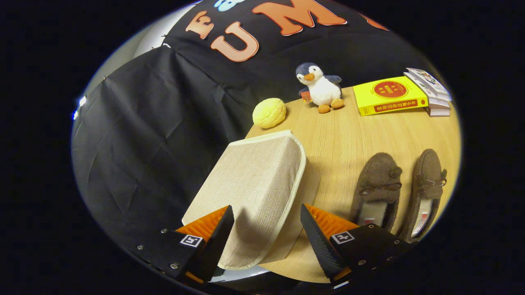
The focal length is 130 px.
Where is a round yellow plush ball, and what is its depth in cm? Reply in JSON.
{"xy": [268, 116], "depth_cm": 56.1}
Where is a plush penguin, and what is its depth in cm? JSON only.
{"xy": [323, 87], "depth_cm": 40.8}
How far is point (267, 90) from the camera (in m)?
0.828
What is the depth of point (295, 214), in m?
0.213
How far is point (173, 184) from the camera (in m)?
0.694
